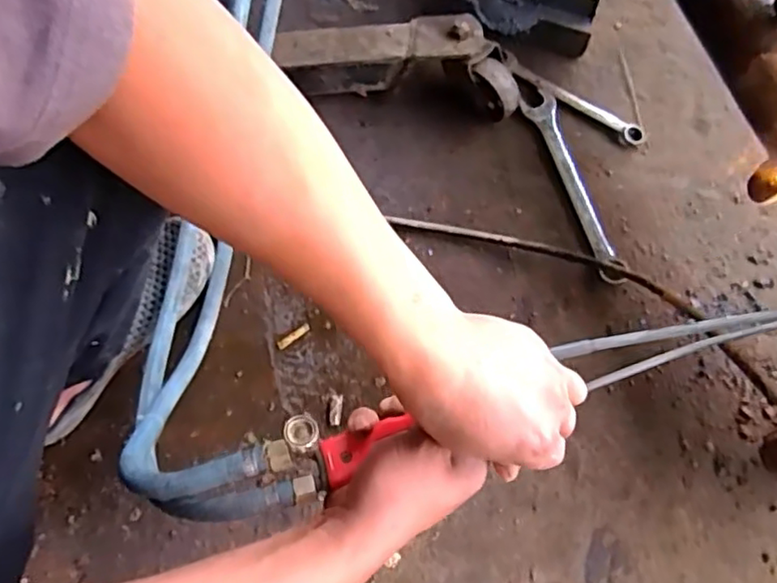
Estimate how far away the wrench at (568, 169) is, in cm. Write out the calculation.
Edge pixels: (535, 92), (601, 260)
Real span parallel to the image plane ≈ 20.7 cm
Span in pixels = sqrt((601 - 535)^2 + (260 - 92)^2) = 180 px
Focal length ≈ 630 px
Distance = focal length * real span / span in pixels = 630 * 20.7 / 180 = 72.5 cm
